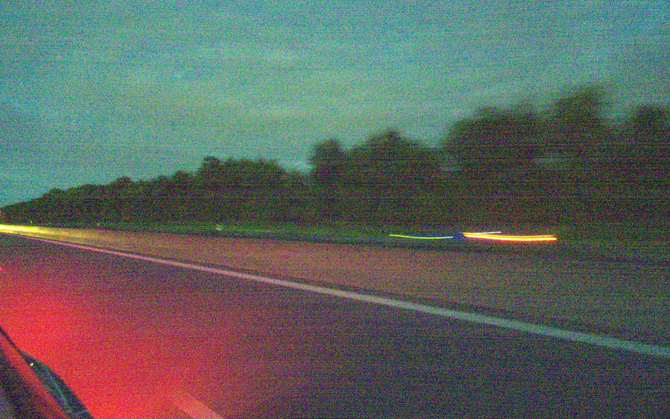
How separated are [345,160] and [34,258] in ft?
92.8

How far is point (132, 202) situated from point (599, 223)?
84.0 m

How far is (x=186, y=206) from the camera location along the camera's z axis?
2385 inches

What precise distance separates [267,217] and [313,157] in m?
11.1

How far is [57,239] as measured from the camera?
22.6 metres

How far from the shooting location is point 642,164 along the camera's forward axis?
72.0 ft

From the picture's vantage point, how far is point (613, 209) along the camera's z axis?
2321cm

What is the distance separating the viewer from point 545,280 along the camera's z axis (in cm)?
478

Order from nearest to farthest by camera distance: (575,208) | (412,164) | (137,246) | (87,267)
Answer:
1. (87,267)
2. (137,246)
3. (575,208)
4. (412,164)

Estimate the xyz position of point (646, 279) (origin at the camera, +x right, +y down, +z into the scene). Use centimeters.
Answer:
(376, 82, 413)

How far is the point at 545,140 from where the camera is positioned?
24781 mm

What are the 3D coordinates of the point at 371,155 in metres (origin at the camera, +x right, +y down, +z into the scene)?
(4.14, -5.11, 35.02)

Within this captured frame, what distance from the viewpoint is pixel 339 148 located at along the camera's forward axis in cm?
4011

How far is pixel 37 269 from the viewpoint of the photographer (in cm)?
993

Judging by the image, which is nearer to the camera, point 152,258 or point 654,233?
point 152,258

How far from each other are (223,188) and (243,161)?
473 centimetres

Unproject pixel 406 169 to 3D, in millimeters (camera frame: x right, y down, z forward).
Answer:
(7254, -3598, 33194)

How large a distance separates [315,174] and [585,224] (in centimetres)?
2611

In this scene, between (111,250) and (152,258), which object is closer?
(152,258)

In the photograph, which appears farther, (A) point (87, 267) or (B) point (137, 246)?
(B) point (137, 246)

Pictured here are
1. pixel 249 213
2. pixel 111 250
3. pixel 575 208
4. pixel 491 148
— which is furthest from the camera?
pixel 249 213

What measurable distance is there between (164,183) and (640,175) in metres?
64.7

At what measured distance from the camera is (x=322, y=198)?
42394 mm
